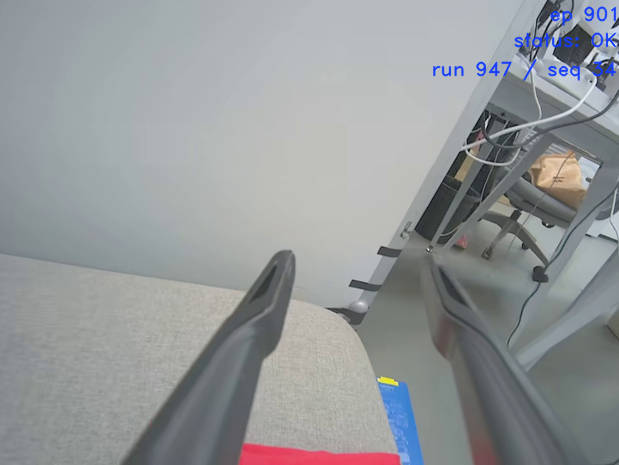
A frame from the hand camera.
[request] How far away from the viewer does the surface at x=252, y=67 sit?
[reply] about 427 mm
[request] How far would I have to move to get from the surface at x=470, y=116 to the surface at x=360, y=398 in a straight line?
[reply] about 442 mm
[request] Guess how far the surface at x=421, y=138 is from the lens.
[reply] about 491 mm
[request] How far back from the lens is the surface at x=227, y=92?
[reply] about 442 mm
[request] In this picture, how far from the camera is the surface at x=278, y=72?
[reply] about 432 mm
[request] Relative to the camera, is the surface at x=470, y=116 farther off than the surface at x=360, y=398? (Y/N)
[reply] Y
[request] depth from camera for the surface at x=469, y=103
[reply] about 464 mm
